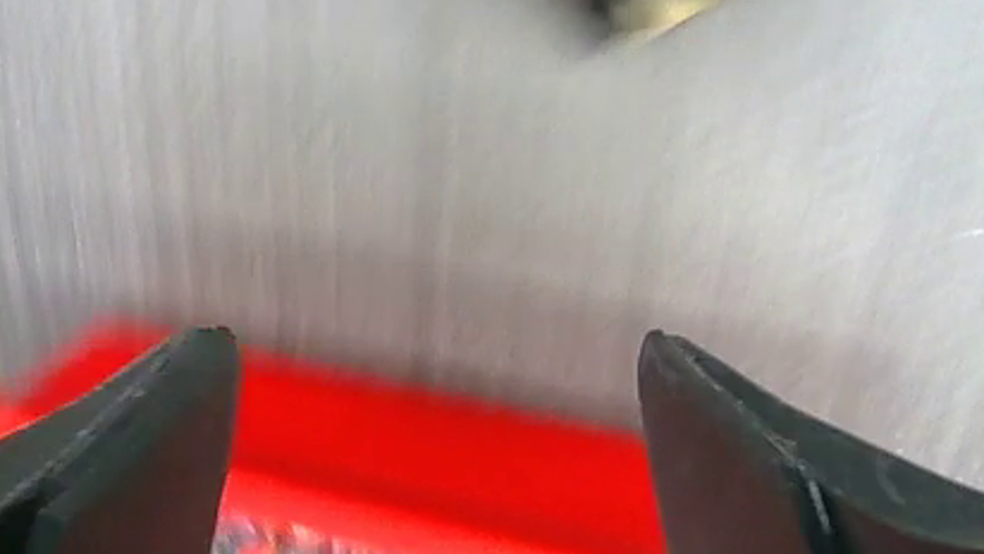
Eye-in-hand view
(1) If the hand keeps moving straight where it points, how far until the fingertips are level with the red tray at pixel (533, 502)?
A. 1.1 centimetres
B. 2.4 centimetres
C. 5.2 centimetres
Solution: B.
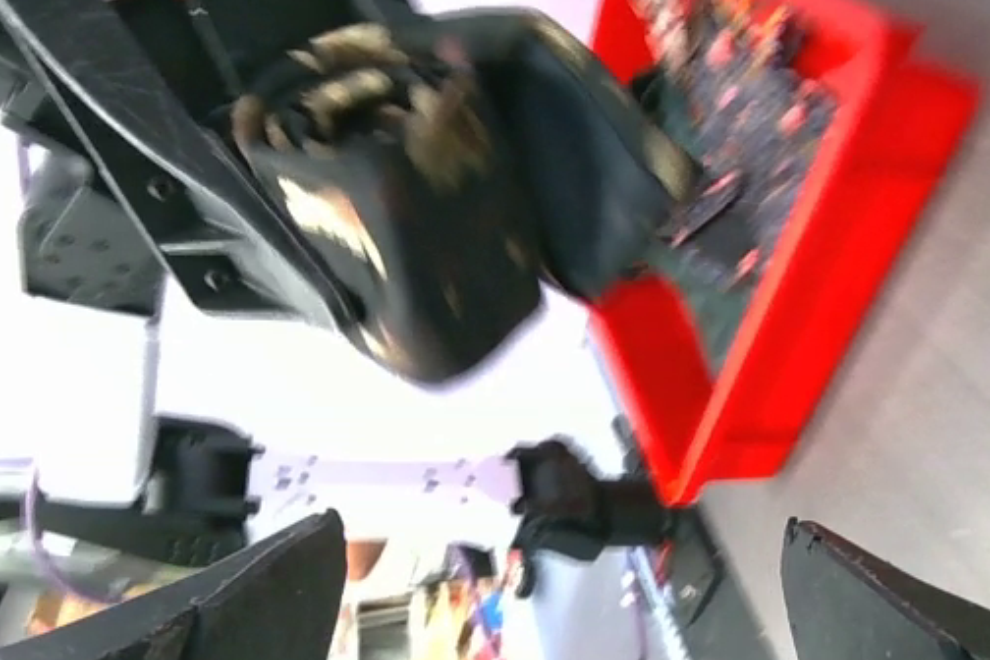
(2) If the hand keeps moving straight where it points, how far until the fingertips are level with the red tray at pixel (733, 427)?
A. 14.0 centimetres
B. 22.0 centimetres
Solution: B.
